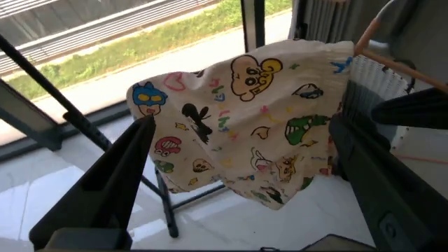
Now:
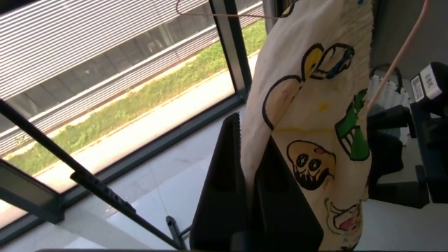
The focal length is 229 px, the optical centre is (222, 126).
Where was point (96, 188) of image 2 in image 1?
[85, 132]
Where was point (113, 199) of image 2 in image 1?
[101, 144]
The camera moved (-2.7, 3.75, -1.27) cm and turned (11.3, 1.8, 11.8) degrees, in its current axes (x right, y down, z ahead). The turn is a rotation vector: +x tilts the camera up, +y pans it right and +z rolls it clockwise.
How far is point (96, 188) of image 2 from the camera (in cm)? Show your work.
In image 1: (85, 132)
Lens distortion: small
Corrected for the turn = (85, 132) rotated by (-11.3, -1.8, -11.8) degrees = (79, 209)
Disparity in y = 209 - 188 = 21 px
Pixels from centre = 209 - 126 = 83 px
Depth = (focal length · move down - pixels from centre · move ahead) / disparity = (229 · 3.75 - 83 · (-1.27)) / 21 = (858.75 - (-105.41)) / 21 = 964.16 / 21 = 45.9 cm
